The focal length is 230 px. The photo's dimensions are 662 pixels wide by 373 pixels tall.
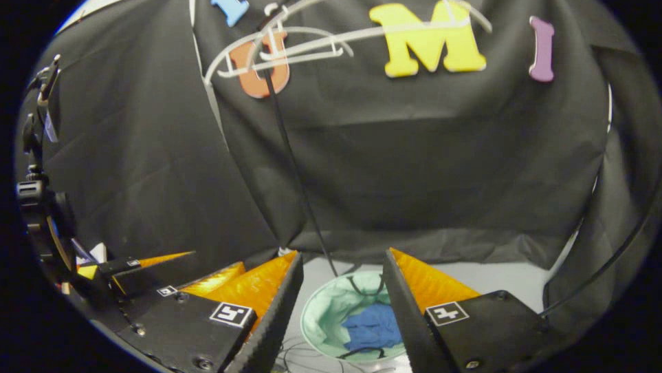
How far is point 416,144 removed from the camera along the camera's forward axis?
705 millimetres

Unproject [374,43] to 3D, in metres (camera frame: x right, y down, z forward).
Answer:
(0.135, -0.506, 0.547)

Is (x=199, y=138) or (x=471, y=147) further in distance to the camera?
(x=199, y=138)

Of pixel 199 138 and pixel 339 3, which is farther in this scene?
pixel 199 138

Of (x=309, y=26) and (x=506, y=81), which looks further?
(x=309, y=26)

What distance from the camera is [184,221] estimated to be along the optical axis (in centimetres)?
94.2

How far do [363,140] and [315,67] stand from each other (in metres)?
0.341

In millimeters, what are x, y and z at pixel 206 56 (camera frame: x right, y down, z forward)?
(-547, -609, 673)

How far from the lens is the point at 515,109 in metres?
0.497

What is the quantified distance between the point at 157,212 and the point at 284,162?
72.0cm

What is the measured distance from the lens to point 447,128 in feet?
2.094

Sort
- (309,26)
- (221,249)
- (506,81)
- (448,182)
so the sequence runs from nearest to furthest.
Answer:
(506,81) → (309,26) → (448,182) → (221,249)

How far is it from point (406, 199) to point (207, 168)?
905 mm

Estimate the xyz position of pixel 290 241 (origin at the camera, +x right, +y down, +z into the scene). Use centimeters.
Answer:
(-24.1, 37.0, 125.7)

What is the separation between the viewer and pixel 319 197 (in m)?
0.993

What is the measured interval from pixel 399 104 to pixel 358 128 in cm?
17.0

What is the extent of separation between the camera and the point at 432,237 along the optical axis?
0.936 meters

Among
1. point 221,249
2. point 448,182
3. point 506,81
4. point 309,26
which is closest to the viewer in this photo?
point 506,81

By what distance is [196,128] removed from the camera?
32.39 inches

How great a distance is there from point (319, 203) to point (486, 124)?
789mm

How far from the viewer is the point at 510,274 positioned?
74.8 centimetres

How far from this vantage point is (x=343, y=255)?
113.1cm

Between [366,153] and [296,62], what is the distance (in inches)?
18.00
